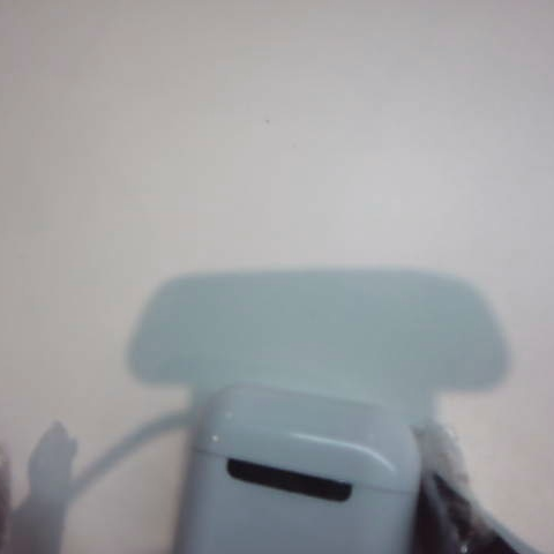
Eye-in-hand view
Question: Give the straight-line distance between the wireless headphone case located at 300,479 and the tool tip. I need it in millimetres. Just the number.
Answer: 17

